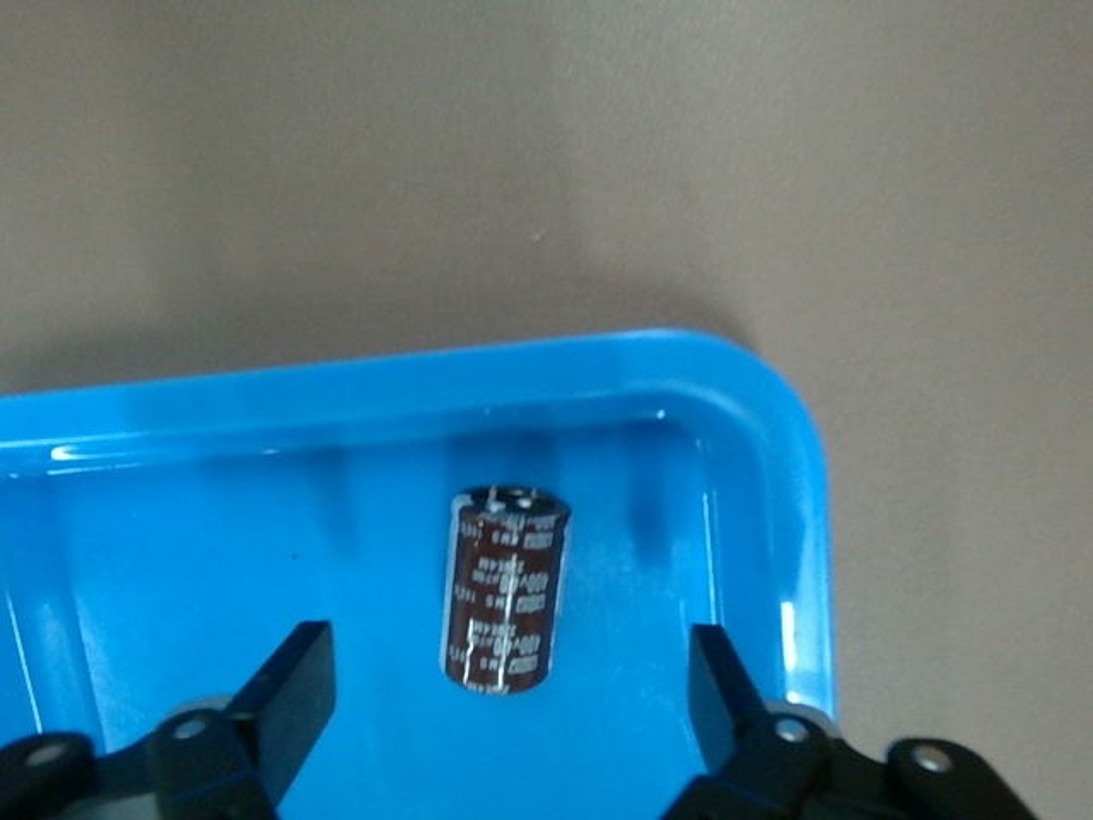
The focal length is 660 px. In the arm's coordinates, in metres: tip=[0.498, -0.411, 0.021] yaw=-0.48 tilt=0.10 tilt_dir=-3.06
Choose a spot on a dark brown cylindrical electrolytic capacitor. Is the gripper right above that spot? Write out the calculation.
Dark brown cylindrical electrolytic capacitor: at (508, 588)
Going straight down, the gripper lands at: (510, 667)
Error right in the picture ≈ 0.001 m
Error up in the picture ≈ 0.022 m
Picture right, in the arm's axes = (cos(yaw), sin(yaw)) = (cos(-0.48), sin(-0.48)) = (0.887, -0.462)
Picture up, in the arm's axes = (-sin(yaw), cos(yaw)) = (0.462, 0.887)
Move = error right × picture right + error up × picture up = 0.001 × (0.887, -0.462) + 0.022 × (0.462, 0.887) = (0.011, 0.019) m
New position = tip + move = (0.498, -0.411) + (0.011, 0.019) = (0.509, -0.392) m
Length of the move = √(0.011² + 0.019²) = 0.022 m
Lined up (within 0.02 m)? 0.022 ≥ 0.02, so no
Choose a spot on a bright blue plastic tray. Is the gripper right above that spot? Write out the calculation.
Bright blue plastic tray: at (776, 445)
Going straight down, the gripper lands at: (510, 667)
Error right in the picture ≈ 0.062 m
Error up in the picture ≈ 0.057 m
Picture right, in the arm's axes = (cos(yaw), sin(yaw)) = (cos(-0.48), sin(-0.48)) = (0.887, -0.462)
Picture up, in the arm's axes = (-sin(yaw), cos(yaw)) = (0.462, 0.887)
Move = error right × picture right + error up × picture up = 0.062 × (0.887, -0.462) + 0.057 × (0.462, 0.887) = (0.081, 0.022) m
New position = tip + move = (0.498, -0.411) + (0.081, 0.022) = (0.579, -0.389) m
Length of the move = √(0.081² + 0.022²) = 0.084 m
Lined up (within 0.02 m)? 0.084 ≥ 0.02, so no
